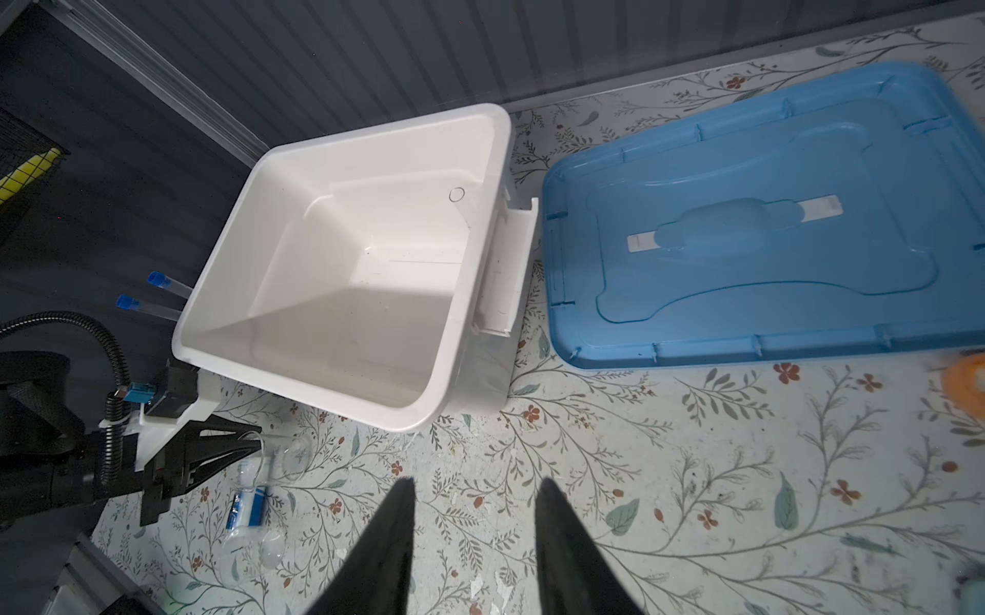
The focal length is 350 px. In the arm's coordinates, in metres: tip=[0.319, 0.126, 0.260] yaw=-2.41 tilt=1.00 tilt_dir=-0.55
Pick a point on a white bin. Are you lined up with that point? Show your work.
White bin: pixel (357, 300)
Going straight down, the gripper lands at: (588, 488)
Offset right in the image ≈ -0.286 m
Offset up in the image ≈ 0.229 m
Image right, in the arm's axes = (cos(yaw), sin(yaw)) = (cos(-2.41), sin(-2.41)) = (-0.744, -0.668)
Image up, in the arm's axes = (-sin(yaw), cos(yaw)) = (0.668, -0.744)
Move = offset right × image right + offset up × image up = -0.286 × (-0.744, -0.668) + 0.229 × (0.668, -0.744) = (0.366, 0.021) m
Target = tip + move = (0.319, 0.126) + (0.366, 0.021) = (0.685, 0.147) m
Length of the move = √(0.366² + 0.021²) = 0.367 m
Lined up (within 0.02 m)? 0.367 ≥ 0.02, so no
